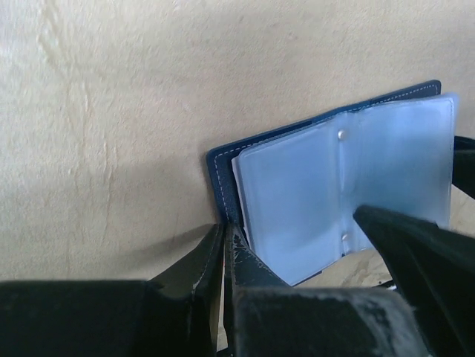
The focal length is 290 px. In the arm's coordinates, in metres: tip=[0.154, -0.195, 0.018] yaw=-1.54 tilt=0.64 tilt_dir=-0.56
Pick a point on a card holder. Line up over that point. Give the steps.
Card holder: pixel (383, 155)
Spot straight below the gripper: (219, 222)
Offset right in the picture ≈ 0.100 m
Offset up in the picture ≈ 0.031 m
Picture right, in the arm's axes = (cos(yaw), sin(yaw)) = (cos(-1.54), sin(-1.54)) = (0.031, -1.000)
Picture up, in the arm's axes = (-sin(yaw), cos(yaw)) = (1.000, 0.031)
Move = offset right × picture right + offset up × picture up = 0.100 × (0.031, -1.000) + 0.031 × (1.000, 0.031) = (0.034, -0.099) m
Target = tip + move = (0.154, -0.195) + (0.034, -0.099) = (0.188, -0.294) m
Distance to move = √(0.034² + (-0.099)²) = 0.105 m
Lined up before moving (within 0.02 m)? 0.105 ≥ 0.02, so no
